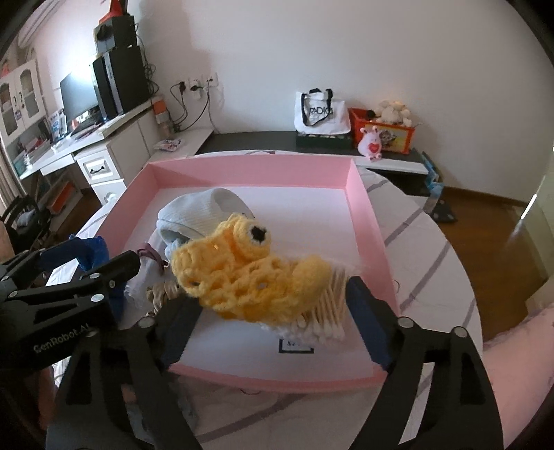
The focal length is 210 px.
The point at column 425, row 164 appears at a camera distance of 100.1 centimetres.
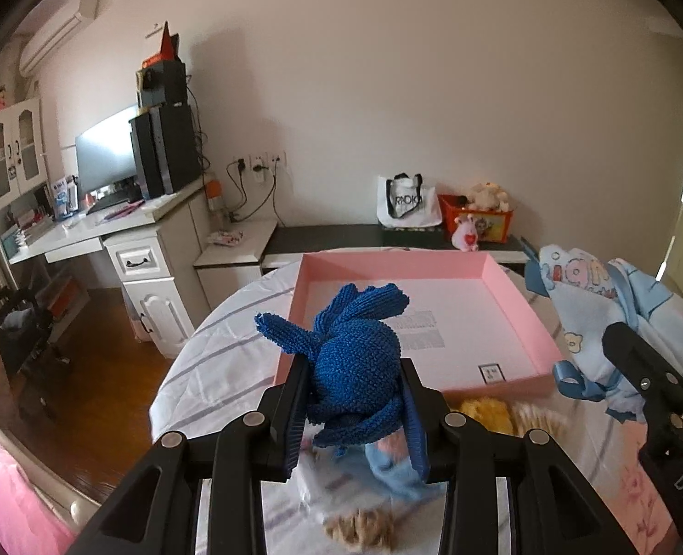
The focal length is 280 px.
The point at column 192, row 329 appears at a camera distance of 115.2 centimetres.
